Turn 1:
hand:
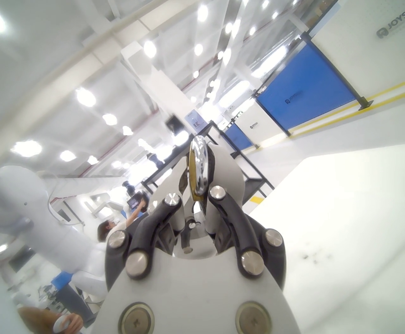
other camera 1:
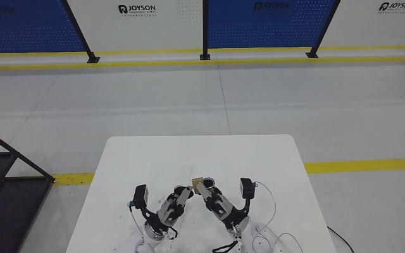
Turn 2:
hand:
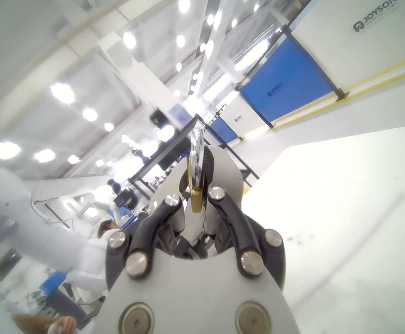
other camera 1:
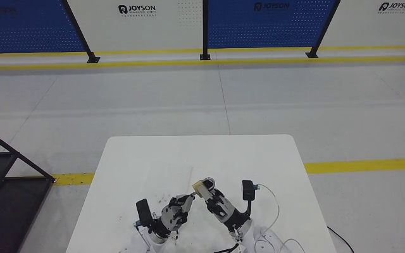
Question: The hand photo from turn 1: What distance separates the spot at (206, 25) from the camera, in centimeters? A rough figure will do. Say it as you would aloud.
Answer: three hundred three centimetres

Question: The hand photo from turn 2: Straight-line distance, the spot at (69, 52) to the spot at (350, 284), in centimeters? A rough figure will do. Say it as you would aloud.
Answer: two hundred ninety-eight centimetres

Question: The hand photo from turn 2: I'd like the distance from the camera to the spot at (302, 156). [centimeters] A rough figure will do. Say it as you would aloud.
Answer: fifty-three centimetres

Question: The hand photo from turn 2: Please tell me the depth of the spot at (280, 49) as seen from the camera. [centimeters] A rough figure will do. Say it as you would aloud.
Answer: one hundred ninety-eight centimetres

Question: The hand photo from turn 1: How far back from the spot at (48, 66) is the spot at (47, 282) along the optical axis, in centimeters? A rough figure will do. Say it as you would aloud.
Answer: one hundred forty-five centimetres

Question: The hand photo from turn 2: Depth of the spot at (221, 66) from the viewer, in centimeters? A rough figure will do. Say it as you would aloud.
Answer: four hundred eighty centimetres

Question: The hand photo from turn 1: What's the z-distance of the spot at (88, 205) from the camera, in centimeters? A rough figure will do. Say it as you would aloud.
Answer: four hundred eighty-one centimetres

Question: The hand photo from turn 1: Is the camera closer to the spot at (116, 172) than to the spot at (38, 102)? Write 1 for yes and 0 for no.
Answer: 0

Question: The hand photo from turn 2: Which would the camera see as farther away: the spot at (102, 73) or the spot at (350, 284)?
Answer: the spot at (102, 73)

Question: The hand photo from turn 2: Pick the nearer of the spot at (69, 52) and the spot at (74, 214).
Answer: the spot at (69, 52)

